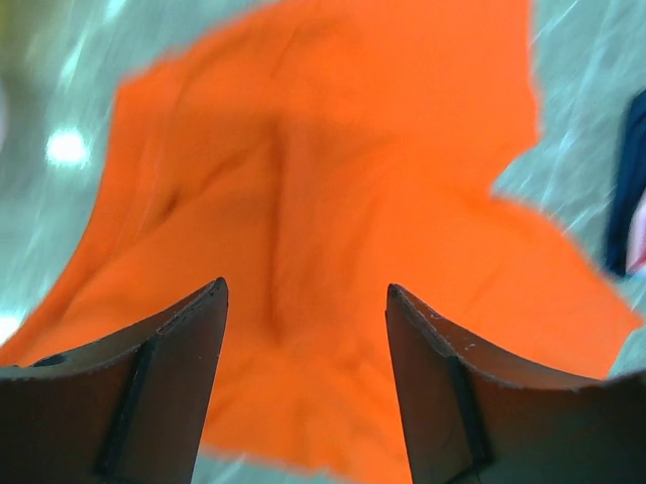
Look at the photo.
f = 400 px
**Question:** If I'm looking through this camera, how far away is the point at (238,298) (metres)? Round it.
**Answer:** 0.26 metres

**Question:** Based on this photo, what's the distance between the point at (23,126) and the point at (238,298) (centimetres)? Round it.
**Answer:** 15 centimetres

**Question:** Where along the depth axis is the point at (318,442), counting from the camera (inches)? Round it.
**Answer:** 12 inches

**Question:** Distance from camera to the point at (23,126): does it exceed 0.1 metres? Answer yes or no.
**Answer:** Yes

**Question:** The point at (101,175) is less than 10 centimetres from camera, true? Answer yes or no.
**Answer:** No

